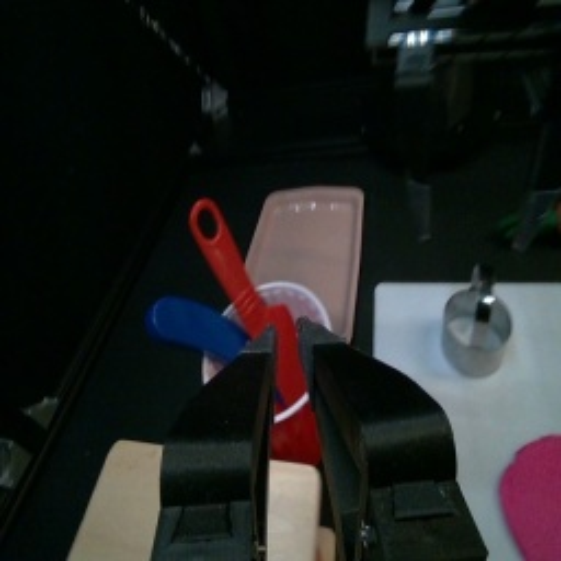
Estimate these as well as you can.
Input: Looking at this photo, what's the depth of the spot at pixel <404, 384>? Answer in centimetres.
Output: 8.6
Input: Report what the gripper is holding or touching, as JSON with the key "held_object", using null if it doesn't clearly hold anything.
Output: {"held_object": null}
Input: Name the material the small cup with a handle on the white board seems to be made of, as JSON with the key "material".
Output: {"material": "metal"}
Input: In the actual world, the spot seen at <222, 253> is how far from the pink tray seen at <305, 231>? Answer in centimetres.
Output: 22.2
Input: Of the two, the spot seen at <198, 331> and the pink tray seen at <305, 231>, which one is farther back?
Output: pink tray
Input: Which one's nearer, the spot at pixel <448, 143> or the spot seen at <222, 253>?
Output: spot seen at <222, 253>
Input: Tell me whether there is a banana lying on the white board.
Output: No, there is no banana on the white board.
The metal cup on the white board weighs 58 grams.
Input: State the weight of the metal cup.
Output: The metal cup weighs 58 grams.
